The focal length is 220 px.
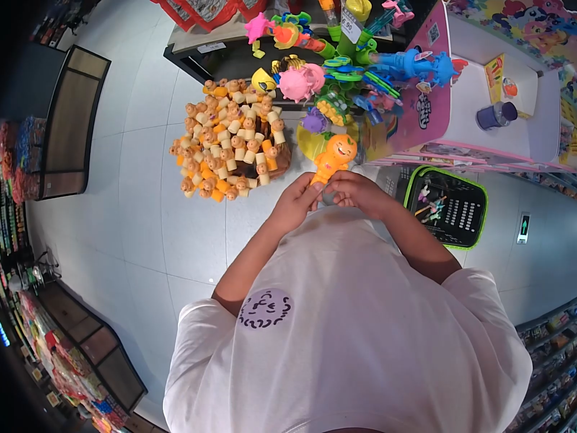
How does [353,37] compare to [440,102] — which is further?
[440,102]

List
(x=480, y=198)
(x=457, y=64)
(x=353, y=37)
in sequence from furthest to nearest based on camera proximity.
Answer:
1. (x=480, y=198)
2. (x=457, y=64)
3. (x=353, y=37)

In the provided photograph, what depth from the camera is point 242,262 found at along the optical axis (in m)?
0.415

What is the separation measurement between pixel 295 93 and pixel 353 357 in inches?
14.32

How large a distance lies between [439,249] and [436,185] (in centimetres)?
107.5

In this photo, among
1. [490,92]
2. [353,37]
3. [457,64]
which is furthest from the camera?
[490,92]

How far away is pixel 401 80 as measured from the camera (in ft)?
1.199

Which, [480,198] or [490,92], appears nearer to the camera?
[490,92]

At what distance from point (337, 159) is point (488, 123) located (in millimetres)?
422

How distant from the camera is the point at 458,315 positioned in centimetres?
17.8

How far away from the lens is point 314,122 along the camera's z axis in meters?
0.520

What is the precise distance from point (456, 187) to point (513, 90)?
83.2cm

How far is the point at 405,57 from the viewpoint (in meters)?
0.263

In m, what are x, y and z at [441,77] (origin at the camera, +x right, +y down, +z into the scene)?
(0.227, -0.219, 0.233)

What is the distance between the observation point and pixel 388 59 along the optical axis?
30.1 centimetres

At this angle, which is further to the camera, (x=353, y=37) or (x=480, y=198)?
(x=480, y=198)

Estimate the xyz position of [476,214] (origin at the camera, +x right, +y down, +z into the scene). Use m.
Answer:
(1.013, -0.008, 0.886)

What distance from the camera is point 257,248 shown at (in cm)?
41.6

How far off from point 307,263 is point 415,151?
1.900 ft

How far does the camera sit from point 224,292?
1.275 ft

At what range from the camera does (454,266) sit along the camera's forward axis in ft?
1.056

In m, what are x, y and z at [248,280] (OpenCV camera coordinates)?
(-0.078, 0.118, 0.402)

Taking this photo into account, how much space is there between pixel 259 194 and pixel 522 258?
2.322 m
